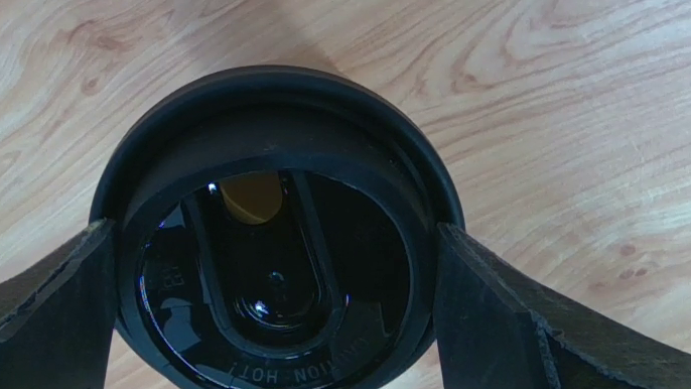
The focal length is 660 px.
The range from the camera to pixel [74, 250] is 4.7 inches.
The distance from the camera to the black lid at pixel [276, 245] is 6.0 inches.
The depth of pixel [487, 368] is 4.4 inches.
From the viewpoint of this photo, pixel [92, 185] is 10.7 inches away.
